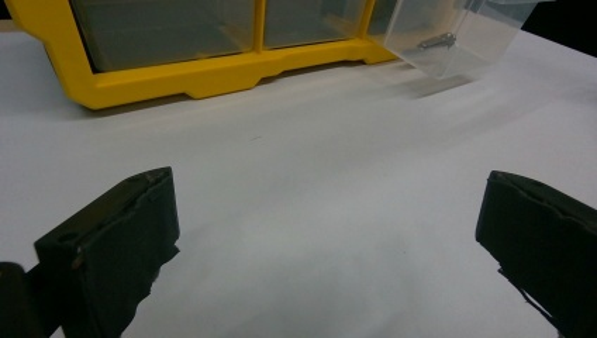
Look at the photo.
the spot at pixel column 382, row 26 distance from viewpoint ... 304 millimeters
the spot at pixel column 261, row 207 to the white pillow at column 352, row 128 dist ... No white pillow in view
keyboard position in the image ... No keyboard in view
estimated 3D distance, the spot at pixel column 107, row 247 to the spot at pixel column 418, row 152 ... 208 millimeters
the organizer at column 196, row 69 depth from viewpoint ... 219 millimeters
